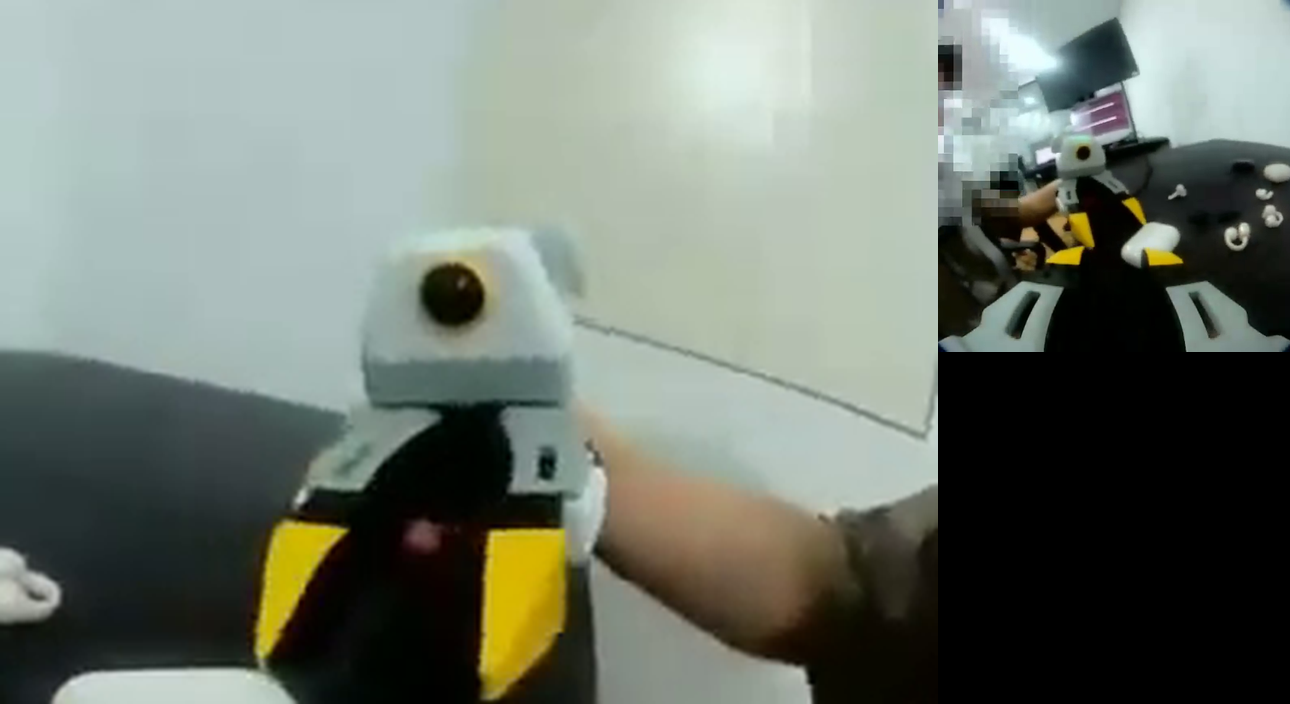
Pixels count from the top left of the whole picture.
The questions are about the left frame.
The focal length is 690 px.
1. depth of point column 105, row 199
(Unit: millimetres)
737 millimetres.
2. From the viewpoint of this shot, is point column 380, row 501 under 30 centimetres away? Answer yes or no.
Yes.
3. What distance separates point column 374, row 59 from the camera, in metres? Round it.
0.70 metres.
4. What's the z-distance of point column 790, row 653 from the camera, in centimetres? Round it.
33 centimetres.
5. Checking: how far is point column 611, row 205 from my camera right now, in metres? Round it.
0.69 metres.
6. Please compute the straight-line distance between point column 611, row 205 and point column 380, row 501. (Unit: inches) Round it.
22 inches.
